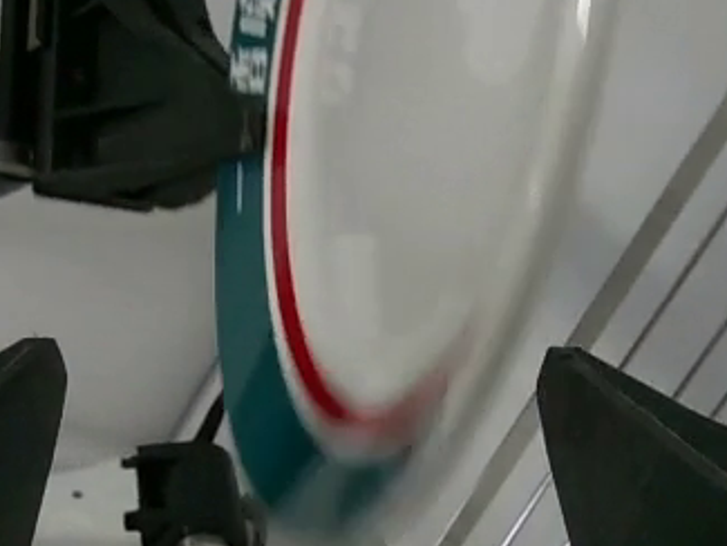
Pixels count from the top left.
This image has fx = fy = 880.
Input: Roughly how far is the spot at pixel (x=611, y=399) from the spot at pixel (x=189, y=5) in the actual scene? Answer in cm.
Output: The straight-line distance between the spot at pixel (x=611, y=399) and the spot at pixel (x=189, y=5) is 24.5 centimetres.
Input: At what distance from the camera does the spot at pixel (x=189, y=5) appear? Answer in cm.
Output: The spot at pixel (x=189, y=5) appears at a camera distance of 31.3 centimetres.
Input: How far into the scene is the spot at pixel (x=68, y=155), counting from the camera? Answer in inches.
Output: The camera sees the spot at pixel (x=68, y=155) at a depth of 11.3 inches.
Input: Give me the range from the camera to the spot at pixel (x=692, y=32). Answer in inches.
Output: The camera is separated from the spot at pixel (x=692, y=32) by 20.8 inches.
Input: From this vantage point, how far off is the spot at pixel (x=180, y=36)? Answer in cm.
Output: The spot at pixel (x=180, y=36) is at a depth of 30.0 centimetres.
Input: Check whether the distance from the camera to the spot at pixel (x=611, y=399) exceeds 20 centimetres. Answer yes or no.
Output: No
